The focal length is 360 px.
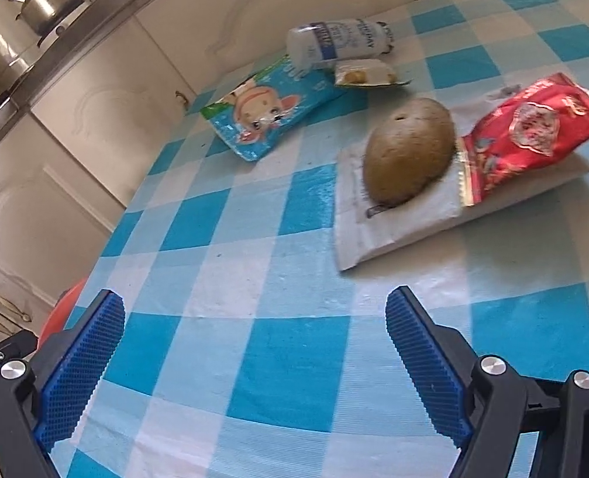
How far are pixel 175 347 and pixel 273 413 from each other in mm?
83

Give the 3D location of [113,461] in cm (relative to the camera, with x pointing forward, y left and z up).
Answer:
(16.5, 10.2, -13.8)

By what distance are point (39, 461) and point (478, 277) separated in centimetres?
16.5

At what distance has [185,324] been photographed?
213 millimetres

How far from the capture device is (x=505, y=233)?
0.497ft

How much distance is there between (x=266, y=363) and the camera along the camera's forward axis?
0.17 meters

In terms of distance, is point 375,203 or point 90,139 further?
point 90,139

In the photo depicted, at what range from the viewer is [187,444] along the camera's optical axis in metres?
0.16

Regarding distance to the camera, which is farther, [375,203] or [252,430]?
[375,203]

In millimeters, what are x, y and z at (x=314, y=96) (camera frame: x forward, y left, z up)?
(293, -19, 122)

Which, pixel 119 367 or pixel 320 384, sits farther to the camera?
pixel 119 367

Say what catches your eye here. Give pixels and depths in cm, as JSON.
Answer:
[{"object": "red wrapper", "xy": [531, 137], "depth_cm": 12.7}, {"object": "potato", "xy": [409, 160], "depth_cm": 16.9}, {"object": "glossy checked cloth", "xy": [257, 335], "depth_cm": 18.6}]

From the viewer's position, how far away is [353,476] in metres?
0.12

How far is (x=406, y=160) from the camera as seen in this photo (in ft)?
0.56

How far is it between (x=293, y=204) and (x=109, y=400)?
0.594 ft

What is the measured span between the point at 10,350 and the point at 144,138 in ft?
1.78

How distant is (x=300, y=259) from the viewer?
205 millimetres

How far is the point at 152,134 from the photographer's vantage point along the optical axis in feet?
2.05
